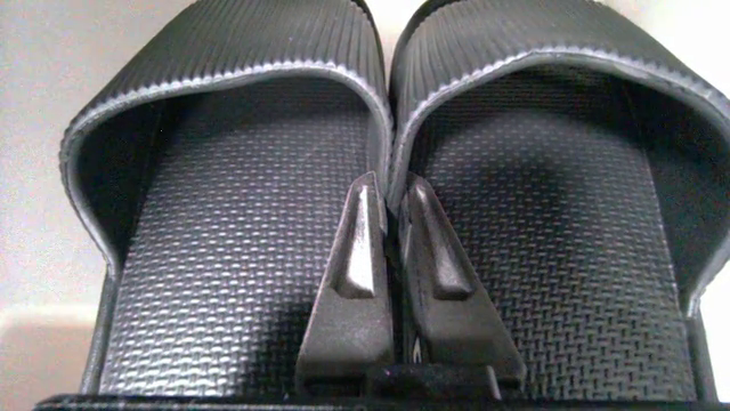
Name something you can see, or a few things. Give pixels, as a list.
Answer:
- black slippers (238, 274)

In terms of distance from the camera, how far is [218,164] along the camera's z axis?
0.133m

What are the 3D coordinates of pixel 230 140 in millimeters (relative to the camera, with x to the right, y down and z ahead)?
(-49, -23, 137)

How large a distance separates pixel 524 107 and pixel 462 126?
0.083 ft

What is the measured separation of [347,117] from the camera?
5.52 inches

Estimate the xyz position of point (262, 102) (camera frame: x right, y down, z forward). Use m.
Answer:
(-0.038, -0.039, 0.142)

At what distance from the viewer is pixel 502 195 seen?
12.6cm

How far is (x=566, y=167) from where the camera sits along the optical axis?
0.132 metres

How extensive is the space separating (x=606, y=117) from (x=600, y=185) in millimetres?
30

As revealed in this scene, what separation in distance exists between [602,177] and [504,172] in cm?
3.3

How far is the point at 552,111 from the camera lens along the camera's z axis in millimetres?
139

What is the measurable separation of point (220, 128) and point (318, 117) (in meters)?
0.036

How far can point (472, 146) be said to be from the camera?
0.441 ft

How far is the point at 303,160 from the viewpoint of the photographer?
0.134 m

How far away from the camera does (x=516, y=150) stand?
0.135 m
